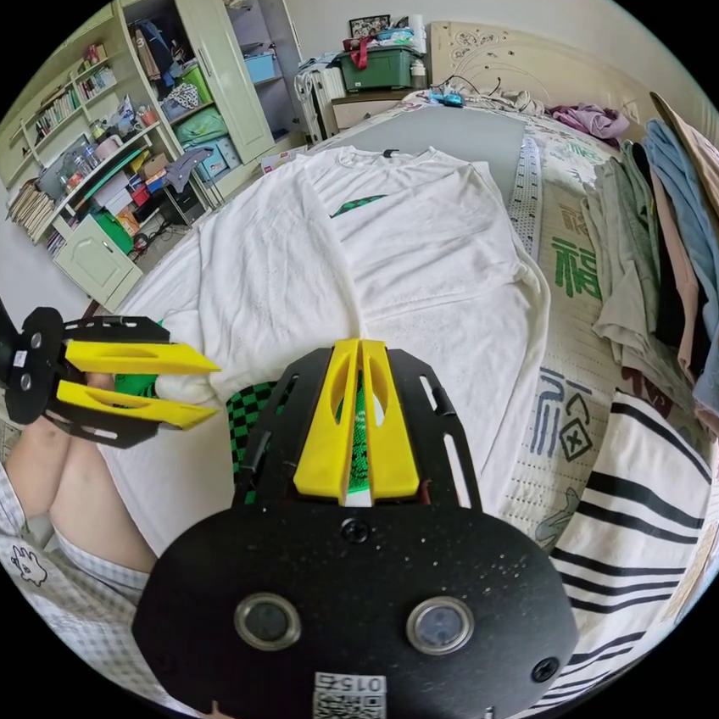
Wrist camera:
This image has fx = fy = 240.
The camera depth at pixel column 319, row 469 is 6.4cm.
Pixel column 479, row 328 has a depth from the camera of 20.4cm.
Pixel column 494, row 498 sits 15.4cm from the camera.
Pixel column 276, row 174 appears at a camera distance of 43.9cm.
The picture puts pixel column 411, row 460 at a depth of 6.6cm.
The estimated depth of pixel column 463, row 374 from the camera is 19.0cm.
